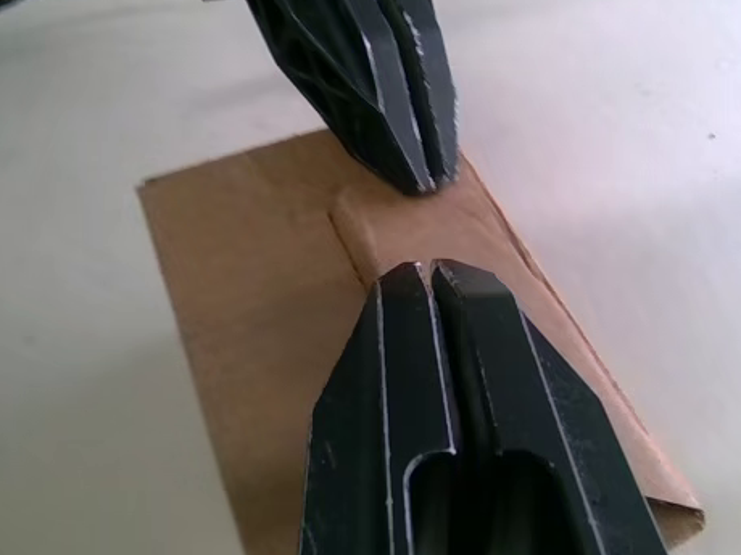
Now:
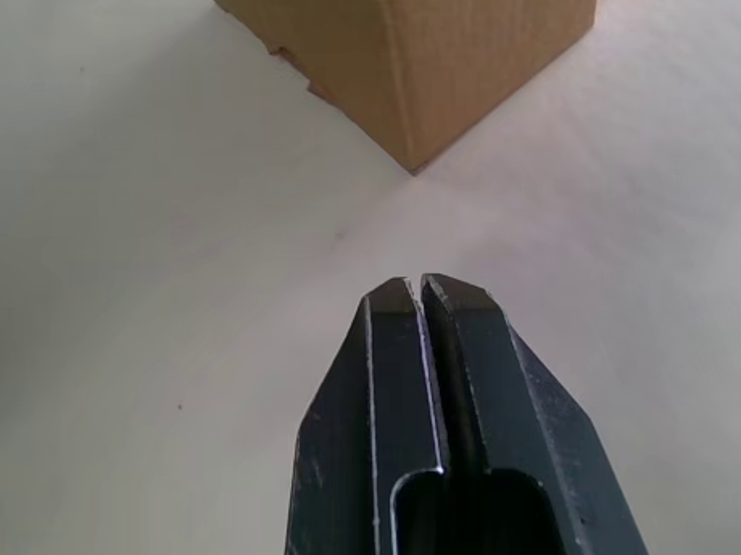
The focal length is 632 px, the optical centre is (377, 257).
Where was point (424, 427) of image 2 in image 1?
on the gripper
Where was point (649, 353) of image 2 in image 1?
out of view
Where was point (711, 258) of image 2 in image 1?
out of view
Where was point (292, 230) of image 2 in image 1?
out of view
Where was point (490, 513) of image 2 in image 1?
on the gripper
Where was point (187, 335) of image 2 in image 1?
out of view
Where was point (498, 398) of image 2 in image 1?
on the gripper
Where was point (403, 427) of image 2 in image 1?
on the gripper
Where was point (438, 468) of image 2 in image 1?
on the gripper
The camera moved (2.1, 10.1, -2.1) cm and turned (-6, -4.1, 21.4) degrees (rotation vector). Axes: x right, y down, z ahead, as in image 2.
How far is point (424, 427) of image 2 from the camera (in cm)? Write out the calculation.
In image 1: it moves with the camera, so can't triangulate
Depth: about 6.3 cm
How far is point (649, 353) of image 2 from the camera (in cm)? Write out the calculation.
In image 1: out of view, so can't triangulate
Depth: about 12.1 cm
